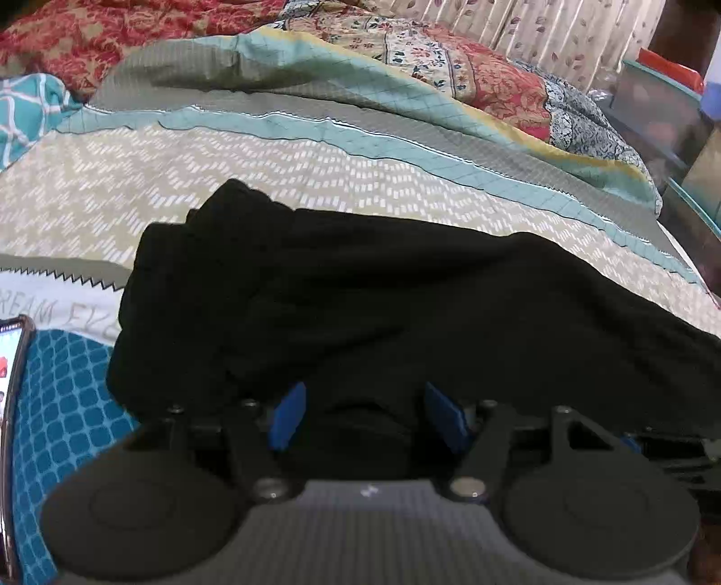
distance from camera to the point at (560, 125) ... 616 millimeters
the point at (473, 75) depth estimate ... 526 millimeters
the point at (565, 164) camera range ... 583 millimeters
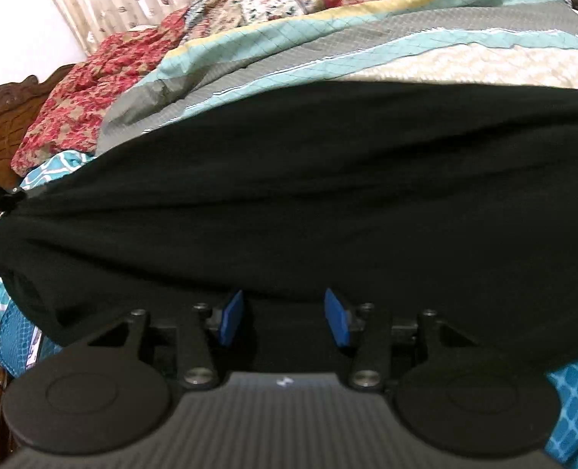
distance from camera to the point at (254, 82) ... 477 millimeters
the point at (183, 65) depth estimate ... 599 millimeters
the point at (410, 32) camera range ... 359 millimeters
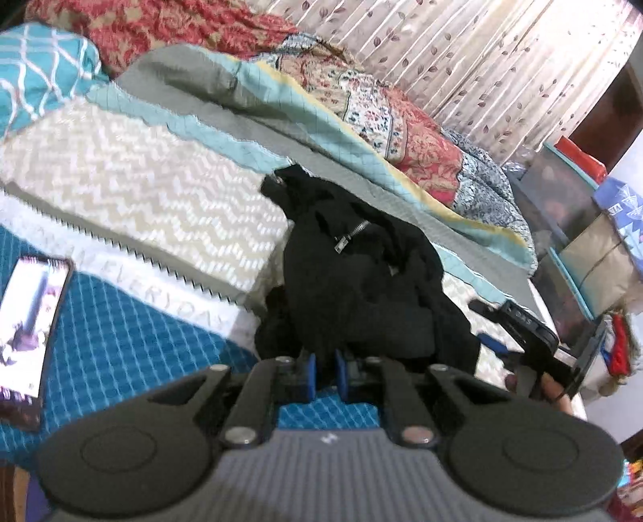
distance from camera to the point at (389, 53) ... 1040 millimeters
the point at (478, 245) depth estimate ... 867 millimeters
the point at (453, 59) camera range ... 1033 millimeters
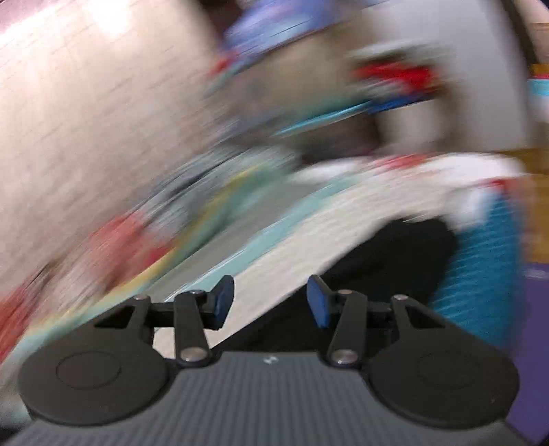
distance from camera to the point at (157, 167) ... 1331 millimeters
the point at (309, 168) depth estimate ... 834 millimeters
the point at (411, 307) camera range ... 75 millimeters
